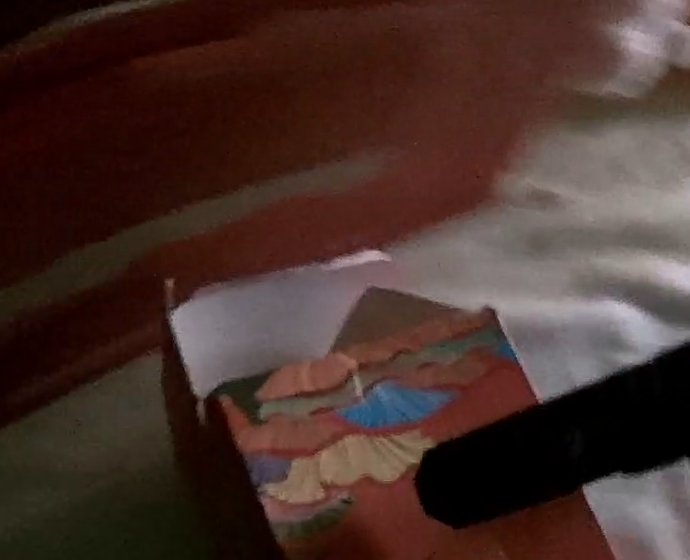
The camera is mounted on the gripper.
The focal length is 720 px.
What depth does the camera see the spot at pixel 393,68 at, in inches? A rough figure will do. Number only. 6
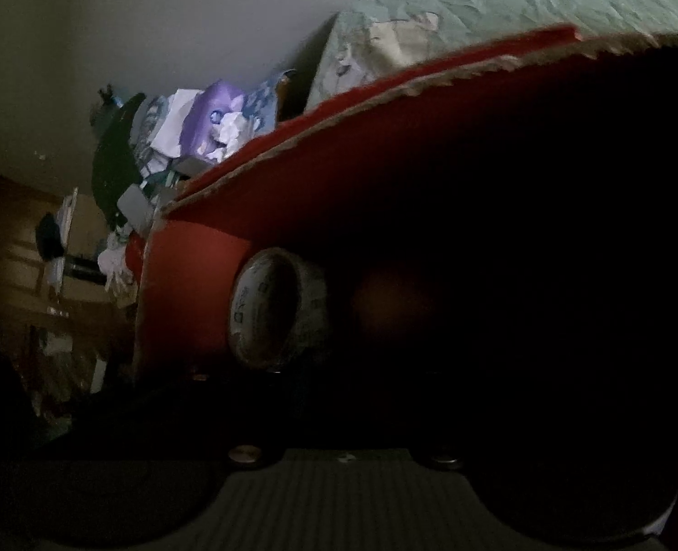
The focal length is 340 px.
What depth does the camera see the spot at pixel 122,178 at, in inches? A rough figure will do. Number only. 19
